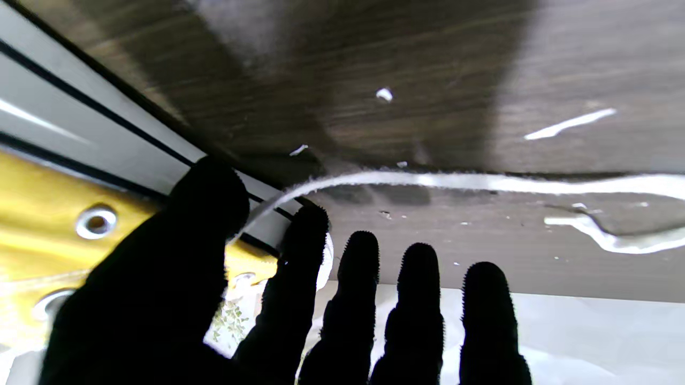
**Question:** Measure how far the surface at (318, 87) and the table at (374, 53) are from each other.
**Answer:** About 2 cm

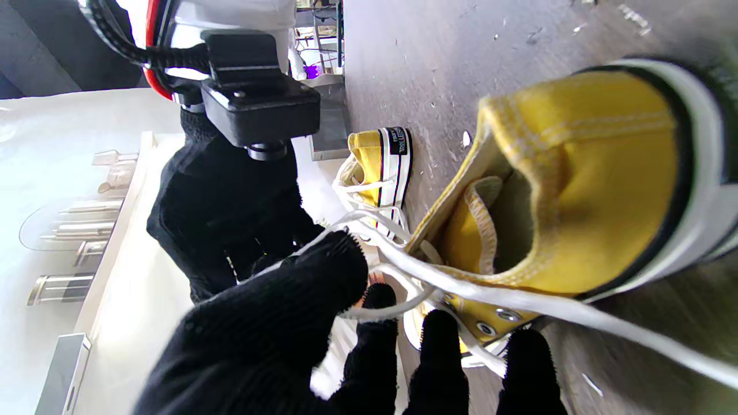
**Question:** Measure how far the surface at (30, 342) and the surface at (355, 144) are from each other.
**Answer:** About 65 cm

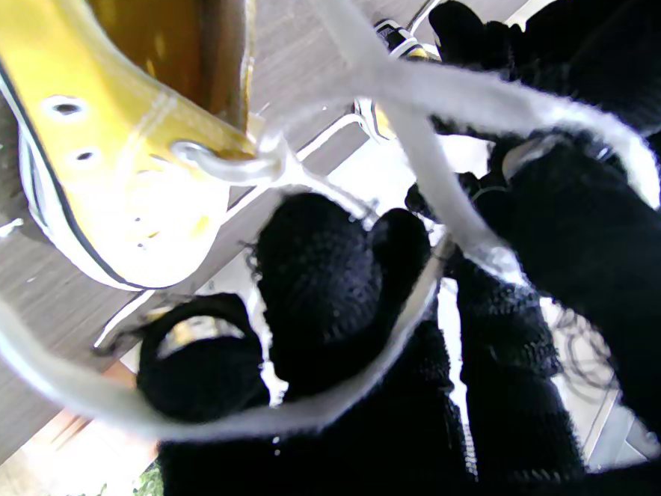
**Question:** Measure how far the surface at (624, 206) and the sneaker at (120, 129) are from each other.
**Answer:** About 11 cm

